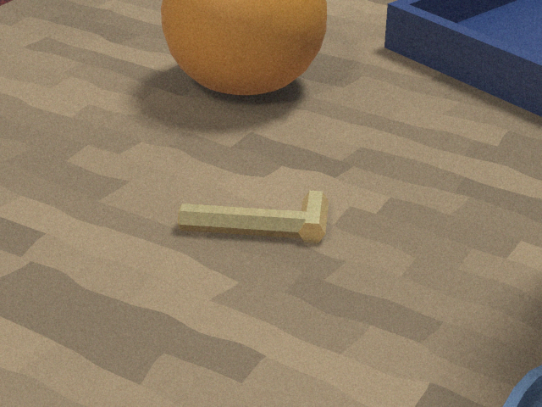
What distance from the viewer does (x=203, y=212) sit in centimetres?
33.3

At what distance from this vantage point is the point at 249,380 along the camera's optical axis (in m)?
0.277

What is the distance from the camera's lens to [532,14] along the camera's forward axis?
489 millimetres

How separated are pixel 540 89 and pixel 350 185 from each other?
96mm

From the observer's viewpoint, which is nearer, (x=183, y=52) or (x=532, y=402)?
(x=532, y=402)

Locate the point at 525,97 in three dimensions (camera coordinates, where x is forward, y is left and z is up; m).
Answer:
(0.410, -0.101, 0.042)

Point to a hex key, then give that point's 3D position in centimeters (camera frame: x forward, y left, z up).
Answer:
[260, 220], at (33.1, 0.3, -0.5)

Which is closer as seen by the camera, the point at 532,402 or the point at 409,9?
the point at 532,402

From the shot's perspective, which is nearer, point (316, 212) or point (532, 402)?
point (532, 402)

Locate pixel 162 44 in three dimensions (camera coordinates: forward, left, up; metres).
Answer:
(0.463, 0.049, 0.071)

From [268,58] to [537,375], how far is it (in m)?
0.174

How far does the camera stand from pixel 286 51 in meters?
0.390

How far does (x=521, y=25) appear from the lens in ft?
1.566

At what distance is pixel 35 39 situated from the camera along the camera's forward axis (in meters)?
0.466

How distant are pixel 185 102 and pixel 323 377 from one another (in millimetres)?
170

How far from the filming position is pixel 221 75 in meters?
0.395

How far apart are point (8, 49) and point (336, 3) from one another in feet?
0.524

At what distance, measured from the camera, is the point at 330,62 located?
0.449 meters
